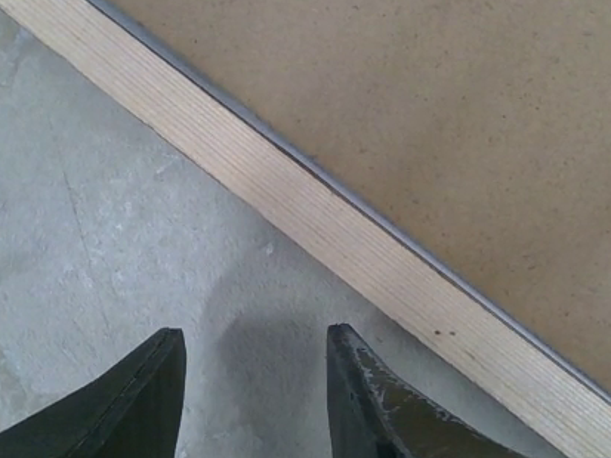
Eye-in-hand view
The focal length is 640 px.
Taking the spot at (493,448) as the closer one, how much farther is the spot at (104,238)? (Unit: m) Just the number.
0.092

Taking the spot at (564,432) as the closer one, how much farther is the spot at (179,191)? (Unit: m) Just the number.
0.030

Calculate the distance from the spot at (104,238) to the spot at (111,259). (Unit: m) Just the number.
0.006

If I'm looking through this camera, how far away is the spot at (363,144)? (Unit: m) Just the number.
0.153

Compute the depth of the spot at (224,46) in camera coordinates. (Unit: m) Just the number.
0.158

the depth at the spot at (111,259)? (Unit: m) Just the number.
0.171

